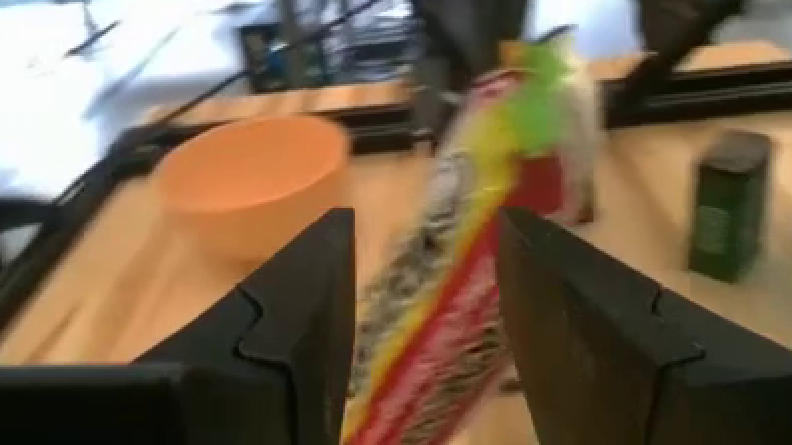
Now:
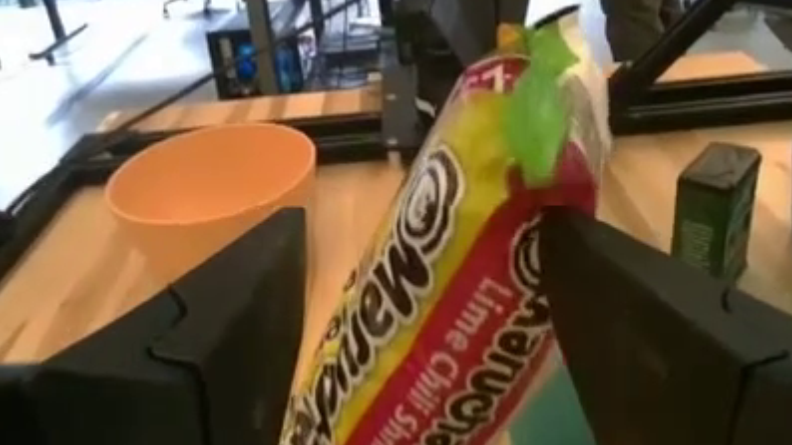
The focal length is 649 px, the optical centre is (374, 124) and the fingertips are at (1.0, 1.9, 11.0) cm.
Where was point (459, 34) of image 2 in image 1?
[471, 44]
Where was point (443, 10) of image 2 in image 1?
[457, 22]
